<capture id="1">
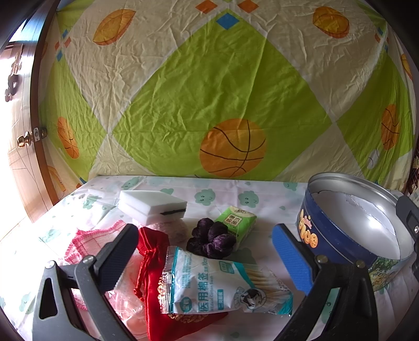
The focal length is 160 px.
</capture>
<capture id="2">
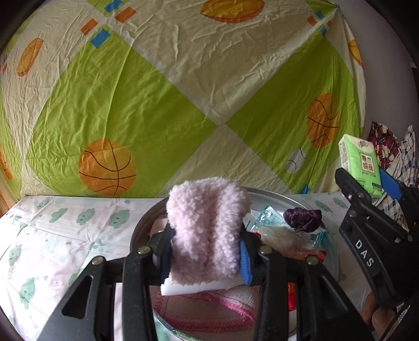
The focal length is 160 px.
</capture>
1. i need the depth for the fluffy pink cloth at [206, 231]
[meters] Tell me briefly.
Looks like 0.092 meters.
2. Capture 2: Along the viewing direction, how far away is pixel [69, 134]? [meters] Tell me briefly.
0.245 meters, roughly.
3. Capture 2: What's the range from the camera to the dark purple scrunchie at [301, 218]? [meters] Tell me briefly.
Its depth is about 0.176 meters.
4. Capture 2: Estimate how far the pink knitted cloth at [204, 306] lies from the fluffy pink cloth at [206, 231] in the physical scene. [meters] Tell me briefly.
Roughly 0.098 meters.
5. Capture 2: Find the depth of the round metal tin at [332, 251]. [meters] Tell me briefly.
It's about 0.139 meters away.
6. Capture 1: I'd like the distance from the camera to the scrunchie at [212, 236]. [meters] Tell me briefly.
The scrunchie at [212, 236] sits about 0.180 meters away.
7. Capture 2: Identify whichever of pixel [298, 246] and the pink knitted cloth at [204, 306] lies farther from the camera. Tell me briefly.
Pixel [298, 246] is further.
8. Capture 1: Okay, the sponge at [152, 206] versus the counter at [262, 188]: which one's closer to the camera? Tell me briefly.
The sponge, by the look of it.
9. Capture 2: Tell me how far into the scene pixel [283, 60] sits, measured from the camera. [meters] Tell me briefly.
Pixel [283, 60] sits about 0.247 meters away.
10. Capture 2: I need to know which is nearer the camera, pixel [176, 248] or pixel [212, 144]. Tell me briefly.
That's pixel [176, 248].
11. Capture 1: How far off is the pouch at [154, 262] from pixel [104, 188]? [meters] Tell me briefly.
Close to 0.342 meters.
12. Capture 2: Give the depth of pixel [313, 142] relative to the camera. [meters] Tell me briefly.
It's 0.351 meters away.
